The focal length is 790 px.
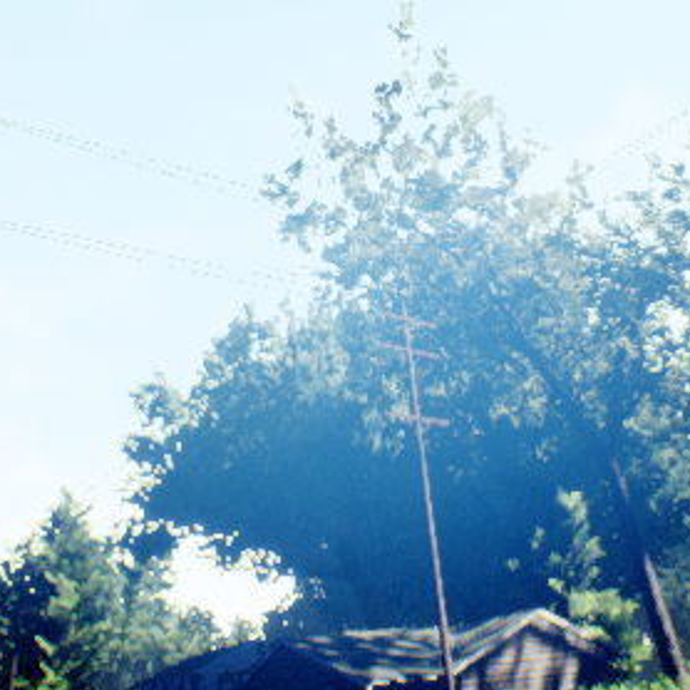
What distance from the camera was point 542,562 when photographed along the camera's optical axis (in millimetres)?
57926

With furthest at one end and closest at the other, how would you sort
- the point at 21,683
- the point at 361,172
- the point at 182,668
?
1. the point at 182,668
2. the point at 21,683
3. the point at 361,172

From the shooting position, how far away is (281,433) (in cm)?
6544

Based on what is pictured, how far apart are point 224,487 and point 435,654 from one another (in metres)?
34.4

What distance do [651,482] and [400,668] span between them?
1460 inches

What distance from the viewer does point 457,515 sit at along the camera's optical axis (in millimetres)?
61871

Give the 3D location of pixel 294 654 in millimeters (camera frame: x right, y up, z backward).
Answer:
(-1948, -13110, -37296)

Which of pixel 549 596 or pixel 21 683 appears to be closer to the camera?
pixel 21 683

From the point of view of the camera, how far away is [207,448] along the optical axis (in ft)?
231

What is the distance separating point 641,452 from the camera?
6299cm

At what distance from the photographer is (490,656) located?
122 ft

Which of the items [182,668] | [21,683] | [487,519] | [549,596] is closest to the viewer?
[21,683]

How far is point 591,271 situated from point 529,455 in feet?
82.9

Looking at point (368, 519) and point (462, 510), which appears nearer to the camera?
point (462, 510)

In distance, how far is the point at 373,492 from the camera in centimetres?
5818

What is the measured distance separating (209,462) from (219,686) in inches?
739

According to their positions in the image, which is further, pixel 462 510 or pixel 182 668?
pixel 182 668

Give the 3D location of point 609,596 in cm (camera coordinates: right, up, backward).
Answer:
(1875, -1730, -5754)

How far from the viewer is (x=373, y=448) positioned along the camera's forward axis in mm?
56805

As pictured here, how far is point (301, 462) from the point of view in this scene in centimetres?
6622

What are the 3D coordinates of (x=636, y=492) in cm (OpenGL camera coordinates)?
(2351, -1157, -6419)

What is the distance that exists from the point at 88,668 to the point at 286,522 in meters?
15.7

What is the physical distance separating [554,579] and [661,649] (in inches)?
1071
